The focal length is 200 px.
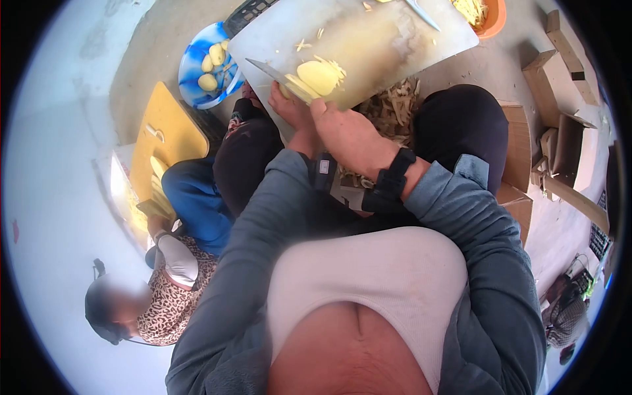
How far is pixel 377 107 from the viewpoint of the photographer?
56.5 centimetres

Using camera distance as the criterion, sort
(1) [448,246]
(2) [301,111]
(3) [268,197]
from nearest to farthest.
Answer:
(1) [448,246] → (3) [268,197] → (2) [301,111]

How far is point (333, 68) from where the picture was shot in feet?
1.213

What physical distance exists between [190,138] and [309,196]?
46.7cm

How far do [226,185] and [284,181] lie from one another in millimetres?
113

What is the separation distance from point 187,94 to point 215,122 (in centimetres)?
20.1

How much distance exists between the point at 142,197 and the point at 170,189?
53.7 cm

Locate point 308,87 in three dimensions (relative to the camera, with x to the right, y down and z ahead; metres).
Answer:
(-0.010, -0.225, 0.395)

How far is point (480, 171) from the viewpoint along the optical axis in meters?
0.193

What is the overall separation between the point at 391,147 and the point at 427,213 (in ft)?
0.314

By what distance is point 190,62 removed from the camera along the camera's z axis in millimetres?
635

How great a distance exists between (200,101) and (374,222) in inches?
31.18

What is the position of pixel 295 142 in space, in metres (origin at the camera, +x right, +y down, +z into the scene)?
(-0.031, -0.088, 0.353)

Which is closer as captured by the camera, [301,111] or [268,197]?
[268,197]

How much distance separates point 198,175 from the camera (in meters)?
0.525

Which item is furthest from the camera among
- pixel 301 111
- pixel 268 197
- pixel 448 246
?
pixel 301 111

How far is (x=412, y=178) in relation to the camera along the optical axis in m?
0.221

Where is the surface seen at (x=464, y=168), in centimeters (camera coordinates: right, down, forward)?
(19.5, -3.0, 20.6)

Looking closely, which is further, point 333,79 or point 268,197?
point 333,79

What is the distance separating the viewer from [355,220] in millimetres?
401

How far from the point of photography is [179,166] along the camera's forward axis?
1.588 ft

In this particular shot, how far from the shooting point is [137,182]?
72.1 centimetres
